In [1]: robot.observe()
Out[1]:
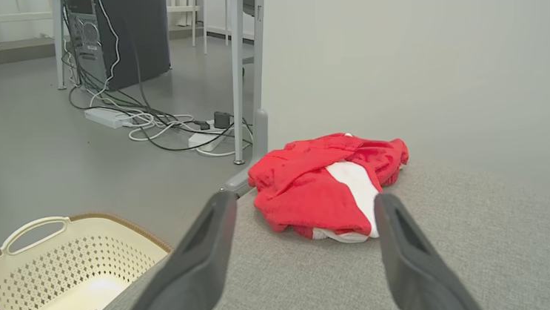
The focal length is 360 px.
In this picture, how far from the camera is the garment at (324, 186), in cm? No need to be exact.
35 centimeters
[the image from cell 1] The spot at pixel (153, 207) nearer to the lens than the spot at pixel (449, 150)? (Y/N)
N
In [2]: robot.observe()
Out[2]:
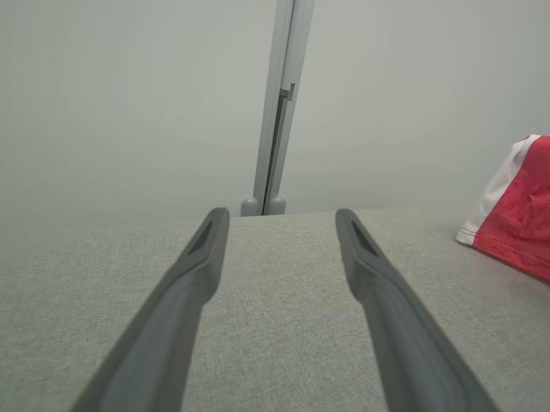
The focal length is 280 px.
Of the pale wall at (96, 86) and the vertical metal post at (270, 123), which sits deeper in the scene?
the vertical metal post
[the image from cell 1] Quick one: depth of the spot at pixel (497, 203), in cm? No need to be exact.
38 centimeters
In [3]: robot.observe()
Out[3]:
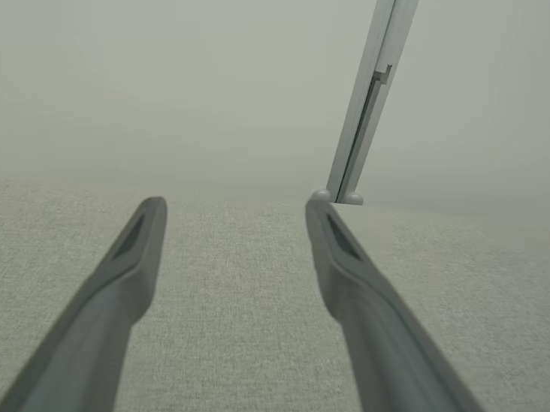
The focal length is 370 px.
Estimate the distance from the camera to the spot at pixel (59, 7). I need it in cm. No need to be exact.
54 centimeters
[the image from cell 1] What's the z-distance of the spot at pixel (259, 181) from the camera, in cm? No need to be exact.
42 centimeters
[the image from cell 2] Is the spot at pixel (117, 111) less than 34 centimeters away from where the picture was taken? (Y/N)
N
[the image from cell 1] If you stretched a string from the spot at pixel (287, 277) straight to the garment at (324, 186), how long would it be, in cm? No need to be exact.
10 centimeters
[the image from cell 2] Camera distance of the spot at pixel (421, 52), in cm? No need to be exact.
59 centimeters
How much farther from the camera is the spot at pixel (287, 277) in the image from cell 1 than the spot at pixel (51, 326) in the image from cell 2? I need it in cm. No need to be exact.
10 centimeters
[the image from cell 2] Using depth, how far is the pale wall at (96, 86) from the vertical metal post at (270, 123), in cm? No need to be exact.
31 centimeters
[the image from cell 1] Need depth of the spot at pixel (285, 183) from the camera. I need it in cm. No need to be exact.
37 centimeters
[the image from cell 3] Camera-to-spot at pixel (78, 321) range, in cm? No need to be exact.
6 centimeters
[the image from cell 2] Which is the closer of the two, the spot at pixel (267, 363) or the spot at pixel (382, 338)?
the spot at pixel (382, 338)
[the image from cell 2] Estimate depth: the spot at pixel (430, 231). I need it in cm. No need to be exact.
38 centimeters
